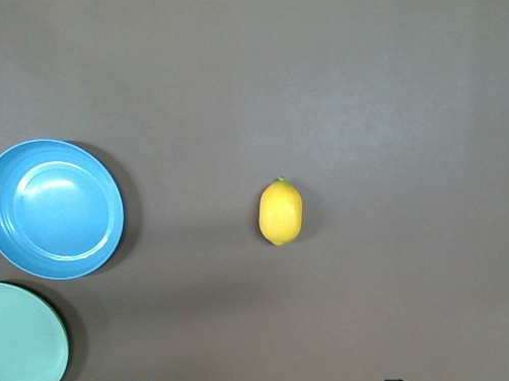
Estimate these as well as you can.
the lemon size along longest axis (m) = 0.093
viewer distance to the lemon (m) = 0.523
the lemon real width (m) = 0.057
